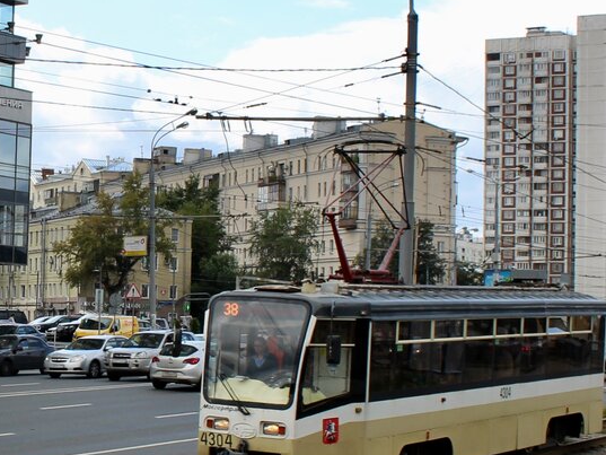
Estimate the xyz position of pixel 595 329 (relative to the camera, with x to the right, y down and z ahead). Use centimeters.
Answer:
(485, 169, 2060)

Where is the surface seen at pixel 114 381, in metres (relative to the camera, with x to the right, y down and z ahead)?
(-5.94, 4.84, 39.41)

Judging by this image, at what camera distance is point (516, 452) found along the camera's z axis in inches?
792

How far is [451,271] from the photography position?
255 ft

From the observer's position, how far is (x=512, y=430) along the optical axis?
1808 centimetres

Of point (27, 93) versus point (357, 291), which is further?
point (27, 93)

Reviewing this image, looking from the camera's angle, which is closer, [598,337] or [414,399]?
[414,399]

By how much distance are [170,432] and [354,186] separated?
5.74 metres

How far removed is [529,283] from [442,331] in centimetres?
562

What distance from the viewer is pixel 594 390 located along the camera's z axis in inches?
806

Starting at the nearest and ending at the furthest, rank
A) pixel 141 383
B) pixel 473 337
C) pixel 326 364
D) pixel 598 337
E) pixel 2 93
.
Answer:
pixel 326 364 < pixel 473 337 < pixel 598 337 < pixel 141 383 < pixel 2 93

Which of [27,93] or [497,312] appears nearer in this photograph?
[497,312]

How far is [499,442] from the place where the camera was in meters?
17.7

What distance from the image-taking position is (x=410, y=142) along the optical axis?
73.8 ft

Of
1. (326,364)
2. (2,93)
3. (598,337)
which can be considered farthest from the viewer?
(2,93)

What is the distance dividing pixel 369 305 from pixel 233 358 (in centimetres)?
173

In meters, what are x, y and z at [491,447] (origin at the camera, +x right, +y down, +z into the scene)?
(2.65, 3.09, 17.45)

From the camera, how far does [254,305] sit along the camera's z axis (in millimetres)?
14675

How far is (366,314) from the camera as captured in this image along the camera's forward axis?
48.5ft

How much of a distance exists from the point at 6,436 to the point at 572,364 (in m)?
9.89

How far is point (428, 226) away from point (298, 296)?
5649 cm

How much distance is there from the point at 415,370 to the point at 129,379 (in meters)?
25.8

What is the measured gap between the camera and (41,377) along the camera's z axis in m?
41.9
